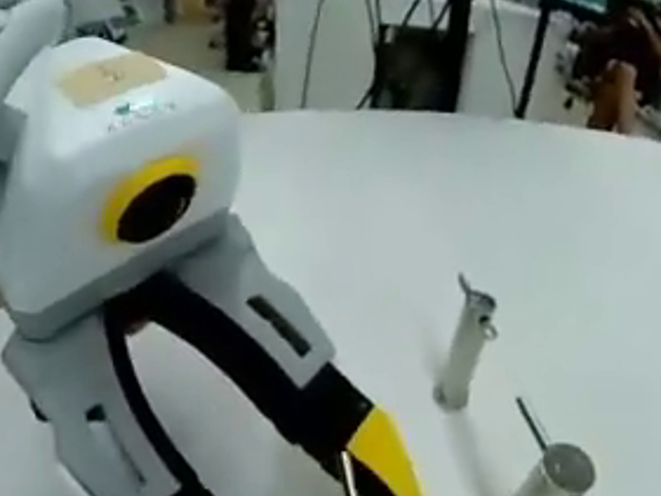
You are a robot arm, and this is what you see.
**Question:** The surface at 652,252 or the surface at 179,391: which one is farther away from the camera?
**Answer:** the surface at 652,252

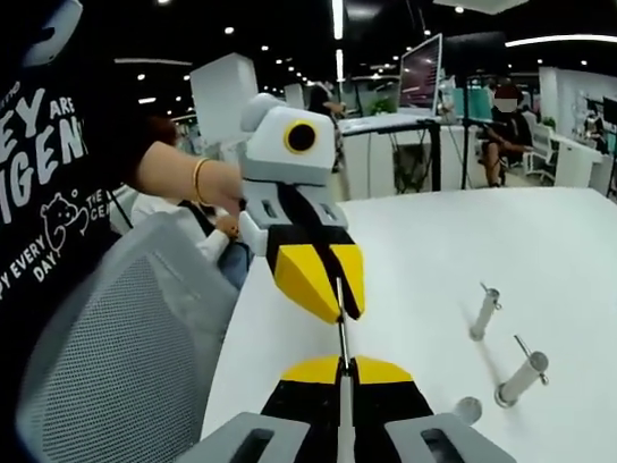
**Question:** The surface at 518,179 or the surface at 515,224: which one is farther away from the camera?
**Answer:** the surface at 518,179

